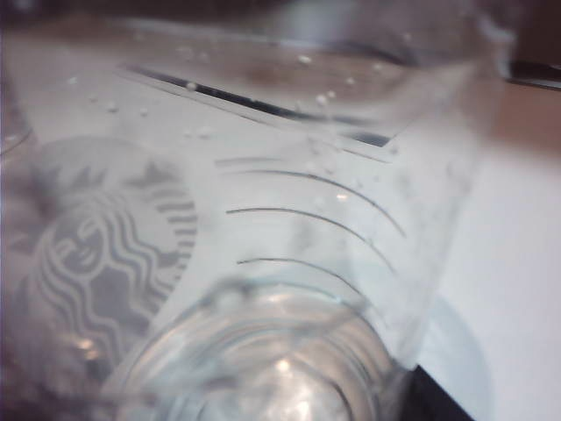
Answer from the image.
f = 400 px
Prompt: What distance is point (151, 233) from the camera at, in inches?
Response: 9.2

Prompt: Who's closer to the camera, point (334, 199) or point (199, 139)?
Response: point (334, 199)

Prompt: what is distance of point (181, 280) to the camera
Use inches.
Response: 7.9

Prompt: Tell me whether point (329, 34) is closer to the camera than point (404, 151).
Response: No.

Prompt: How far is point (169, 167) from me, looking through this camera, in inches?
Response: 11.2

Prompt: Straight-line distance, point (334, 199) to point (329, 34), in inches?
Response: 9.5

Prompt: Judging from the image, how far is point (151, 233) from point (199, 139), in inches?
Response: 4.2

